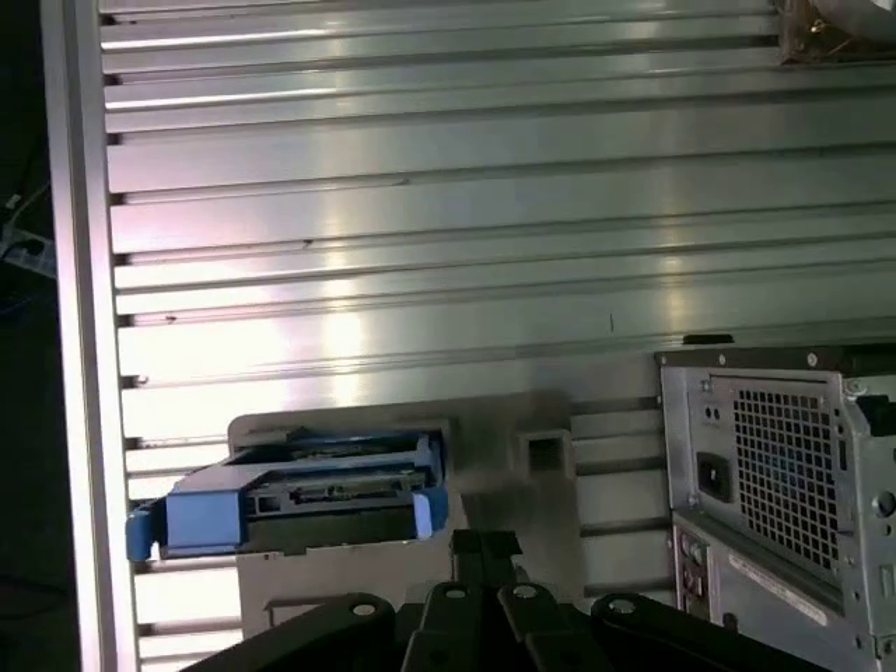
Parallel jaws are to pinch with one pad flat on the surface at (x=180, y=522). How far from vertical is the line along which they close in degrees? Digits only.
2
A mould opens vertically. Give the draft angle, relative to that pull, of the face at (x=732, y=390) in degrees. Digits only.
0
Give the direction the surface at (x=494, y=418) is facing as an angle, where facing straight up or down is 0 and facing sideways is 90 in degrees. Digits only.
4
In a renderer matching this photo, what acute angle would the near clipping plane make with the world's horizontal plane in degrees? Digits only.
3
